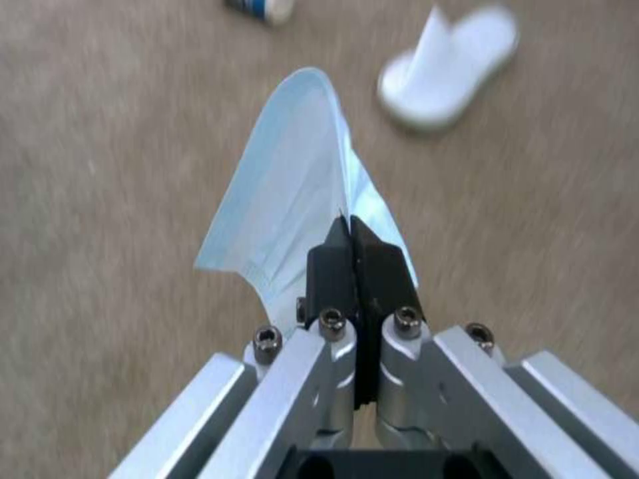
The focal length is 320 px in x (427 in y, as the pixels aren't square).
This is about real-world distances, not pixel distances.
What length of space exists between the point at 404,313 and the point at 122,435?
263 mm

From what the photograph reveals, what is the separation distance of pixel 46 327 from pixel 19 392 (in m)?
0.042

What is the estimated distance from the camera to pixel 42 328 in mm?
283

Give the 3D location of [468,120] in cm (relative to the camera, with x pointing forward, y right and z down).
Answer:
(42.5, 19.6, -12.0)

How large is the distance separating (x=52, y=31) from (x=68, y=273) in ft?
1.091

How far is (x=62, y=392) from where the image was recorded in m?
0.262

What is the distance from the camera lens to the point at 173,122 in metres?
0.397

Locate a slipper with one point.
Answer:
(450, 67)

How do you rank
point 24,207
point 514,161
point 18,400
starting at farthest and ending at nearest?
point 514,161
point 24,207
point 18,400

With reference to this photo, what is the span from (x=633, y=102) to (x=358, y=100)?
0.402m

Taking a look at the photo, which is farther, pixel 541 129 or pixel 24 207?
pixel 541 129

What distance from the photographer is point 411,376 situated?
88 mm

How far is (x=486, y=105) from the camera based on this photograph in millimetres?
440

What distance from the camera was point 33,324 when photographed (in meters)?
0.284

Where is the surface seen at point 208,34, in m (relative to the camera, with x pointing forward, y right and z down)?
(0.477, -0.171, -0.231)

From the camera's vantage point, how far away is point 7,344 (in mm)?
275

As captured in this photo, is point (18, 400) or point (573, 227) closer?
point (18, 400)

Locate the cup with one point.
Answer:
[262, 6]

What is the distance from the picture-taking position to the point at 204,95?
0.421 metres
